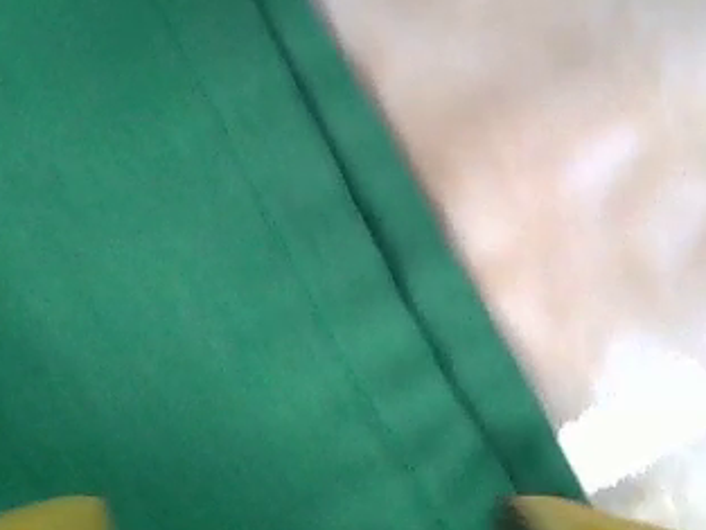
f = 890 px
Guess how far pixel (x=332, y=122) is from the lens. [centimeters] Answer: 13.2 cm.
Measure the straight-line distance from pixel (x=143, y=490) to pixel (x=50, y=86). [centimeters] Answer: 6.8 cm.
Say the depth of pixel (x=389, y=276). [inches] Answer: 5.5 in.
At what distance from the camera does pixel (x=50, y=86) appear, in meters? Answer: 0.130 m.
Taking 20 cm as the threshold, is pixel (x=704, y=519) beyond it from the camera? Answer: No.
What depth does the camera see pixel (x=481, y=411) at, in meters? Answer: 0.145 m.
